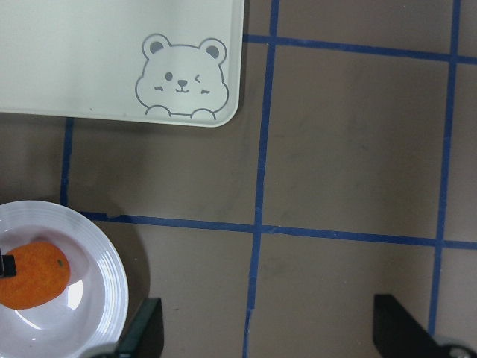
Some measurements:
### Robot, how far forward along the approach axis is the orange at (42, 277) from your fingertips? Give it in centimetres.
20.2 centimetres more.

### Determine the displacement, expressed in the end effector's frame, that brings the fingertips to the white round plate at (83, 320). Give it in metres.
Shift 0.205 metres to the left, 0.144 metres down and 0.250 metres forward.

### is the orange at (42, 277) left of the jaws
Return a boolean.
true

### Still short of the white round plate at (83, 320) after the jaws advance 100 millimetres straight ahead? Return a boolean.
true

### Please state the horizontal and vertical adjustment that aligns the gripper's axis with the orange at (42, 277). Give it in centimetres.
The sideways and vertical offset from the gripper's axis to the orange at (42, 277) is 22.4 centimetres to the left and 7.1 centimetres down.

